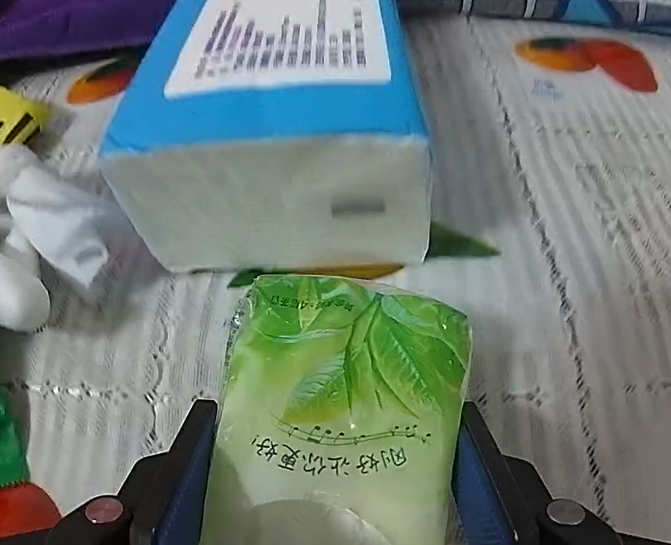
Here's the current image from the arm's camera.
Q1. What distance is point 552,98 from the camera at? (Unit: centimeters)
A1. 21.5 centimetres

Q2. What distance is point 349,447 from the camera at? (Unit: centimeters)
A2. 9.7 centimetres

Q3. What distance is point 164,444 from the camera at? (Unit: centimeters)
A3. 13.4 centimetres

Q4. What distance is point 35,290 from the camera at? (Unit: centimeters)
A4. 13.3 centimetres

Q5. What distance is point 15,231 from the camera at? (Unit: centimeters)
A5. 15.5 centimetres

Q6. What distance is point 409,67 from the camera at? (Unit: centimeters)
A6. 13.7 centimetres

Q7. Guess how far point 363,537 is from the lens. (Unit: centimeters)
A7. 8.8 centimetres

